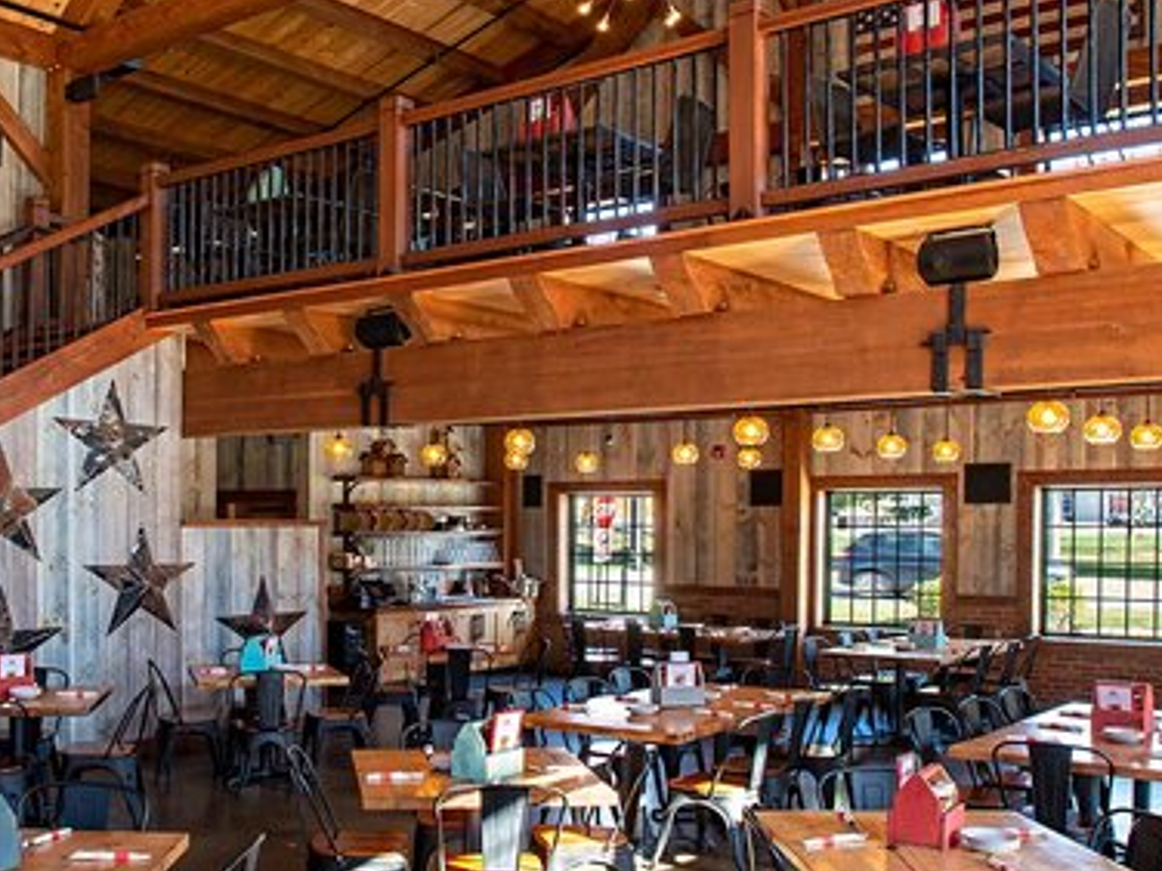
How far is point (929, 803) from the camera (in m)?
5.094
